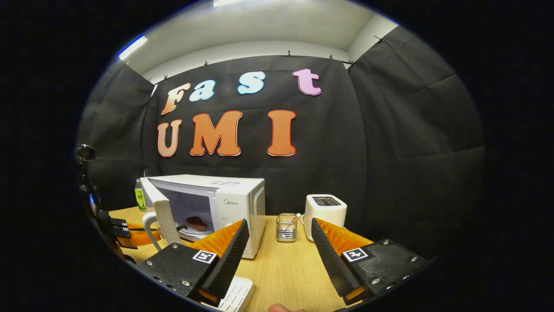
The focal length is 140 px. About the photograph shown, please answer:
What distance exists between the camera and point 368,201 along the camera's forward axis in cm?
65.6

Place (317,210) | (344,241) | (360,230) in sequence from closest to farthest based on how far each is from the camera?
(344,241) → (317,210) → (360,230)

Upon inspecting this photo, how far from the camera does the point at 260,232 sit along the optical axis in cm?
40.2

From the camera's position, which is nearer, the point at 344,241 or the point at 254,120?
the point at 344,241

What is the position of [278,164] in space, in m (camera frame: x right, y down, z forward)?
(0.005, 0.029, 0.739)

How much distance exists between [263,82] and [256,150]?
0.52 meters

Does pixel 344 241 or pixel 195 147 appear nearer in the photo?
pixel 344 241

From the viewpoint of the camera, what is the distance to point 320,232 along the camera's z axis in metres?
0.11

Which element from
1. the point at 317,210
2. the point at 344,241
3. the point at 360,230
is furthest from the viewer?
the point at 360,230

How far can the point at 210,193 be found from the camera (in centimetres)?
30.8

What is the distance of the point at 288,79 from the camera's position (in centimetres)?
77.3

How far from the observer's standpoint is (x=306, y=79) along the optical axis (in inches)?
30.43

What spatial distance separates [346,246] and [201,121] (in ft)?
3.07

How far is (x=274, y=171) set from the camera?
0.74m

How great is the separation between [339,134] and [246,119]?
0.55 meters

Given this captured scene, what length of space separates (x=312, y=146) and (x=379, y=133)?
432mm

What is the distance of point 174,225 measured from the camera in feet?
0.66

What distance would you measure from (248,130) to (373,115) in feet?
2.57

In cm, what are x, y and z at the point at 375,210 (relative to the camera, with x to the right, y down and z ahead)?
(55.7, 32.9, 59.7)

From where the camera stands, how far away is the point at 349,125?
749mm

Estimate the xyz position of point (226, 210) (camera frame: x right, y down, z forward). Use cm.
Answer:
(-11.7, 13.2, 27.9)

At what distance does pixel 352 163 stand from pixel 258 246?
0.69 m

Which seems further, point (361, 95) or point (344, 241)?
point (361, 95)
